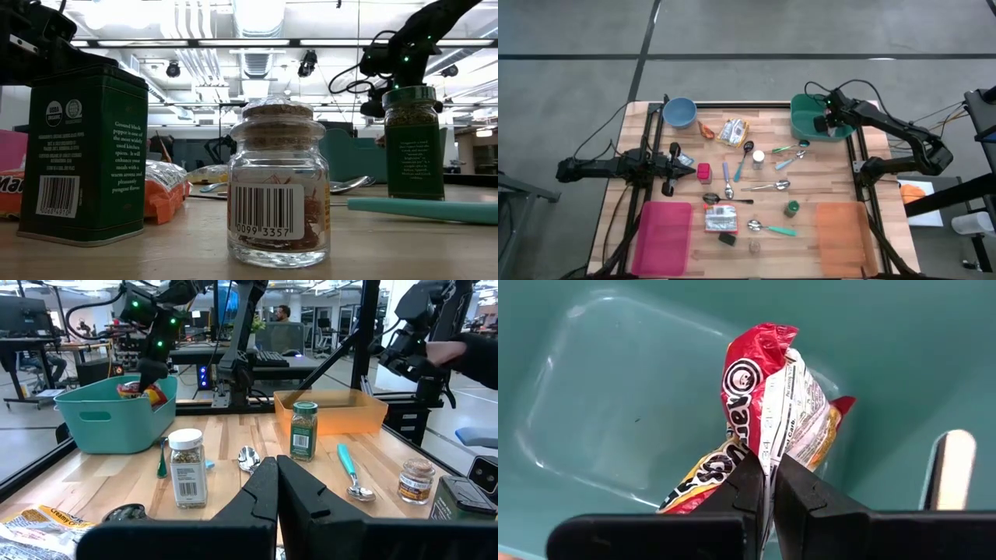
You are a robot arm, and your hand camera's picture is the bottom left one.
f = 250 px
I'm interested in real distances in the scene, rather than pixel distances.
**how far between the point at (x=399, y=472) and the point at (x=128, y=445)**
20.0 inches

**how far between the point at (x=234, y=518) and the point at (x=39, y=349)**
187.0 inches

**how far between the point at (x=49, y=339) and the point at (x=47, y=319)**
11.9 inches

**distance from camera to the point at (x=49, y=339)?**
139.7 inches

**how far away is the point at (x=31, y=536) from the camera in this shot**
10.4 inches

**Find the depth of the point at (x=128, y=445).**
19.8 inches

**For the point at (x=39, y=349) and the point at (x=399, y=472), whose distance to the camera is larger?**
The point at (x=39, y=349)

